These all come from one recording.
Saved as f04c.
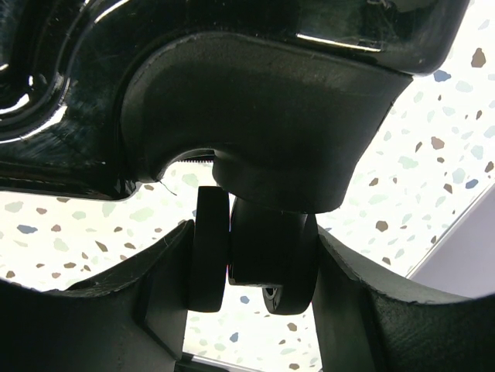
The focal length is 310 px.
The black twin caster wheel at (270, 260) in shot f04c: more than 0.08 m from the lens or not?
yes
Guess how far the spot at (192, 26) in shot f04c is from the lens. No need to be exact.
0.07 m
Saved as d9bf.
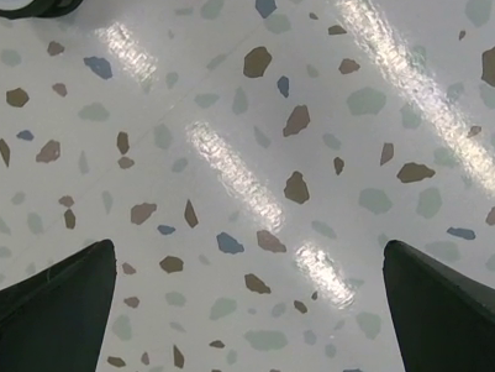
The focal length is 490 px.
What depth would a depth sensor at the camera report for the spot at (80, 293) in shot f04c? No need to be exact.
0.06 m
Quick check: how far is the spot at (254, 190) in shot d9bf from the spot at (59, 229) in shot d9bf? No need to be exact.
0.14 m
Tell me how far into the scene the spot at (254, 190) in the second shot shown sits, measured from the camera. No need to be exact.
0.30 m
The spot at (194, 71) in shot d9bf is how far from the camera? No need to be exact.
0.29 m
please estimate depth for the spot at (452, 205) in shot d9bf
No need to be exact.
0.28 m
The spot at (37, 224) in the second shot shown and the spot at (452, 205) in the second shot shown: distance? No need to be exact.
0.27 m
